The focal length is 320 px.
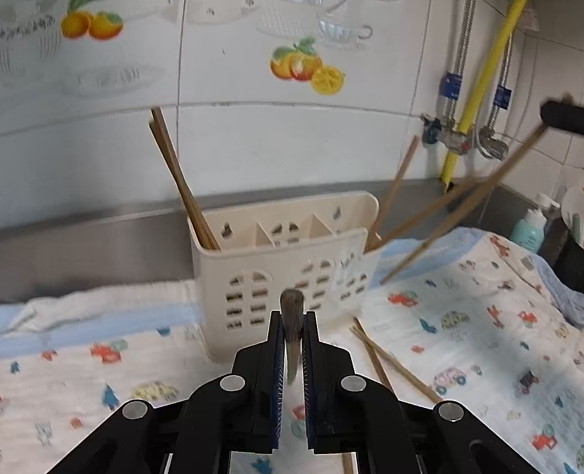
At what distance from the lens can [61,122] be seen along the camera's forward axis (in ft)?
0.796

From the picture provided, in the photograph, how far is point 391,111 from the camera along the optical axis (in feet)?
1.362

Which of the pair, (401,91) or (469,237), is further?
(469,237)

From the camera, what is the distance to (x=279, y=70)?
1.051 feet

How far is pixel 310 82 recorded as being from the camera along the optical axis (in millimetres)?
345

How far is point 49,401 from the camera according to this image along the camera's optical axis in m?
0.212

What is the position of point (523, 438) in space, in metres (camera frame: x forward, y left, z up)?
(0.225, -0.256, -0.223)

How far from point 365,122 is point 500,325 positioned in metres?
0.355

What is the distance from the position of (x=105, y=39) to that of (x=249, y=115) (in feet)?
0.602

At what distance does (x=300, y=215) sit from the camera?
0.320m

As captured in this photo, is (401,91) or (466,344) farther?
(401,91)

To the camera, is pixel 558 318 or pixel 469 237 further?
pixel 469 237

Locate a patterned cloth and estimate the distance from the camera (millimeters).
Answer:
(522, 346), 345 millimeters

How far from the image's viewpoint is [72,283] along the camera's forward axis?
308 millimetres

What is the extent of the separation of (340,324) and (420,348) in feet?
0.341

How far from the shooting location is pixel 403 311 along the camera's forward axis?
15.60 inches

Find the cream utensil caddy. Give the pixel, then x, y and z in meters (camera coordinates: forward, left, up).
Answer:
(286,263), at (0.258, 0.005, -0.022)

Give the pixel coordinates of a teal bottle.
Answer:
(530, 225)

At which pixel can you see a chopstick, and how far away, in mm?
[292, 320], 118 mm

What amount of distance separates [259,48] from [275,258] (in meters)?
0.226

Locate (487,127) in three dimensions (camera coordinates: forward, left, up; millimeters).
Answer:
(475, -358, 201)
